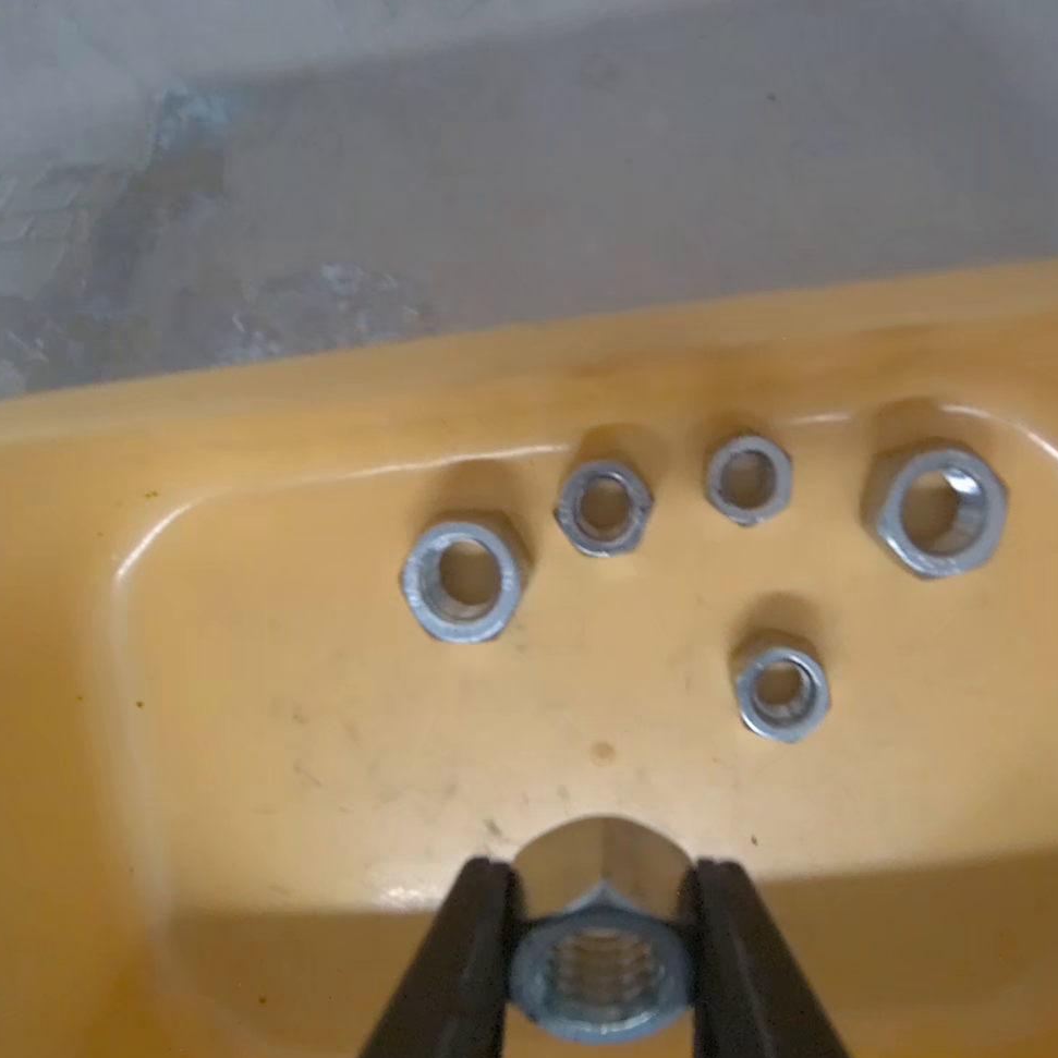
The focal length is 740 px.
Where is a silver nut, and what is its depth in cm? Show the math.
Position in the image: (938, 494)
Endpoints: (865, 510), (1006, 510)
Size in the image = 1006 - 865 = 141 px
Actual size: about 2.7 cm
Distance from the camera = focal length * actual size / size in the image = 740 * 2.7 / 141 = 14.2 cm
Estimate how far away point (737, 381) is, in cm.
14.9
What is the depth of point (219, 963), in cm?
17.5
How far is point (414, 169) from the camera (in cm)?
15.6
